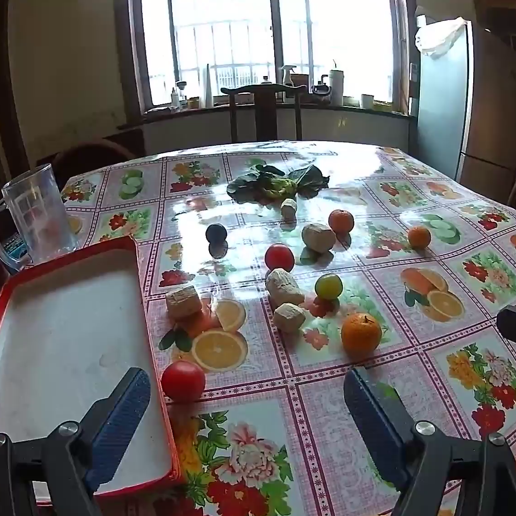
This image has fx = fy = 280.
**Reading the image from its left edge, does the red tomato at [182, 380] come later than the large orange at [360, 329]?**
no

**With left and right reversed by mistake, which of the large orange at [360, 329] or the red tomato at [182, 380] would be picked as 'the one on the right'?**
the red tomato

